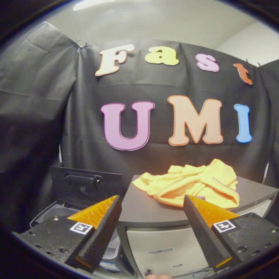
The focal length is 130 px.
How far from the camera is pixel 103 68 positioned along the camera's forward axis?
702 mm

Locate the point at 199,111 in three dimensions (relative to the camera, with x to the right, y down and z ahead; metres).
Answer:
(0.333, -0.186, 0.639)

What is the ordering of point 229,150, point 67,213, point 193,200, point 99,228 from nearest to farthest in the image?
point 99,228 < point 193,200 < point 67,213 < point 229,150

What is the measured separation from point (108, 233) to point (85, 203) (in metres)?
0.48

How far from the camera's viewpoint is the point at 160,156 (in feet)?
2.19

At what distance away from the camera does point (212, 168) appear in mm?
327

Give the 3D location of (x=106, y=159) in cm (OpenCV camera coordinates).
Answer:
(-19.3, 13.2, 70.9)

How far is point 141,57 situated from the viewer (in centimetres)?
68.5

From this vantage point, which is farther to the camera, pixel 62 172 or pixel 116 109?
pixel 116 109

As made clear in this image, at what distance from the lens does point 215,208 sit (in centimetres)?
9.0

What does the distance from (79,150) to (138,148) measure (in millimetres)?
368

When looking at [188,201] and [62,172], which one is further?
[62,172]

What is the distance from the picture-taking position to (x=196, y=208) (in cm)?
9.8

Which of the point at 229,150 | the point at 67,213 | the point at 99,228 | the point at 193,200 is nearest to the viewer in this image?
the point at 99,228

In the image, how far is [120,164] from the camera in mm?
698

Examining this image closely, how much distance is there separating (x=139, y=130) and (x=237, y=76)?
33.93 inches

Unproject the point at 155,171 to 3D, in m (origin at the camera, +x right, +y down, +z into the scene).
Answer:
(0.085, 0.203, 0.669)

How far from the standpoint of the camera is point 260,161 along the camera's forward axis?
0.57 meters

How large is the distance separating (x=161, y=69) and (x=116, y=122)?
0.47 meters

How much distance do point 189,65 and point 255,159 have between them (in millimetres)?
868

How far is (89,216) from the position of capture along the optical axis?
87 millimetres

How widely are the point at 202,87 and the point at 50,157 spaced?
98.9 centimetres

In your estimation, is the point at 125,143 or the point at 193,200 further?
the point at 125,143
